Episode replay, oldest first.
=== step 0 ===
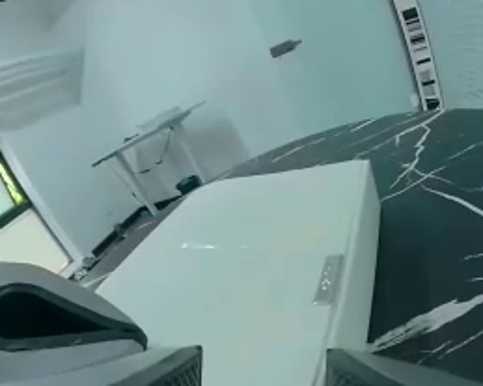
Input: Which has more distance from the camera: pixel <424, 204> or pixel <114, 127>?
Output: Looks like pixel <114, 127>.
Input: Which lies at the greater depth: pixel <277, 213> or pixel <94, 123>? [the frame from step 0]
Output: Pixel <94, 123> is the farther one.
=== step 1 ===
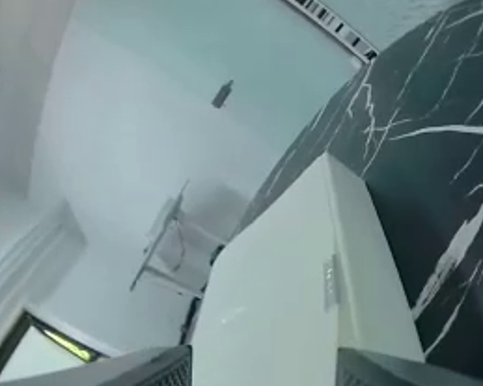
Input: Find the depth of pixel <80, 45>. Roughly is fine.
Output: The depth is 2.0 metres.
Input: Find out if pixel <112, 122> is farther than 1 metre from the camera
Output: Yes.
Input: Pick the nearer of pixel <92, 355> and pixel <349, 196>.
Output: That would be pixel <349, 196>.
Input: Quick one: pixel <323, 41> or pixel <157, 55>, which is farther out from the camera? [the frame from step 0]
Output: My answer is pixel <157, 55>.
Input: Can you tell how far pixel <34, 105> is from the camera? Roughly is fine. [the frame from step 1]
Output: That's 2.3 metres.
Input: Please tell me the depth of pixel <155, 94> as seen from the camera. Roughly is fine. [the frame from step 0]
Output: Somewhere near 2.5 metres.
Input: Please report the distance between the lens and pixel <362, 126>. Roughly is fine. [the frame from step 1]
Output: Looks like 0.4 metres.
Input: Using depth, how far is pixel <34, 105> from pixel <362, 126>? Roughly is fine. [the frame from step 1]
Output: I'd say 3.0 metres.
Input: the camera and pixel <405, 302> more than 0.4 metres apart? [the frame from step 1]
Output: No.
